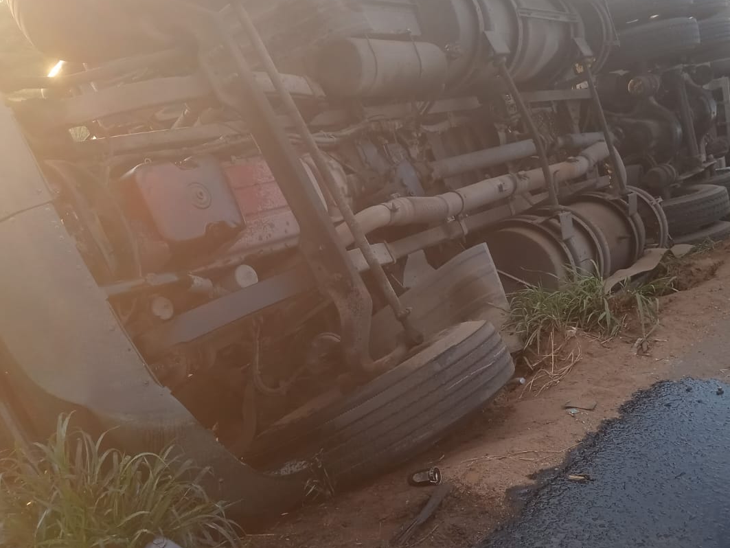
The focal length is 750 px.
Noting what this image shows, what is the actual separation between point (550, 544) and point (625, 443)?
0.74m

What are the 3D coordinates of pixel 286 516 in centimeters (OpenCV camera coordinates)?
(-27, 85, 265)

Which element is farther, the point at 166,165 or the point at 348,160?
the point at 348,160

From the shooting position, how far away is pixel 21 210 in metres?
2.20

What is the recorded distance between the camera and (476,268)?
3.66m

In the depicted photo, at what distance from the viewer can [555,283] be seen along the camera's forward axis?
453 cm

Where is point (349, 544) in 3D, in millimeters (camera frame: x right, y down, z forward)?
(-48, 821, 2303)

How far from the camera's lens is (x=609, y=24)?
622 centimetres

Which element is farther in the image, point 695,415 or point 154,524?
point 695,415

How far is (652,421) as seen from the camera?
9.66 ft

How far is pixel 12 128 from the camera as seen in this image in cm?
225

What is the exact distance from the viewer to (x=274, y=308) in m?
3.02

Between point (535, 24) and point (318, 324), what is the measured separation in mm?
3196

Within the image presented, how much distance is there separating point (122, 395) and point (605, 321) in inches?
109

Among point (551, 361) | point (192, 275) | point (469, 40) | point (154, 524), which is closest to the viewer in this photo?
point (154, 524)

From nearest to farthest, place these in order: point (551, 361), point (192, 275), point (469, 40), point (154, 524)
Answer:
point (154, 524) → point (192, 275) → point (551, 361) → point (469, 40)

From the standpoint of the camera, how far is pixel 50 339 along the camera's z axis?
7.16ft

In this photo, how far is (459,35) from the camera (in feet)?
15.0

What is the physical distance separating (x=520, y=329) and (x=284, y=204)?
157 cm

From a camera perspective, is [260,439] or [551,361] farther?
[551,361]

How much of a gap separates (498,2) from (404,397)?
3381mm

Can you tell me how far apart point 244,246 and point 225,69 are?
66cm

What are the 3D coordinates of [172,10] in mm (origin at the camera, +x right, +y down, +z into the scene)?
(-704, -961, 2733)
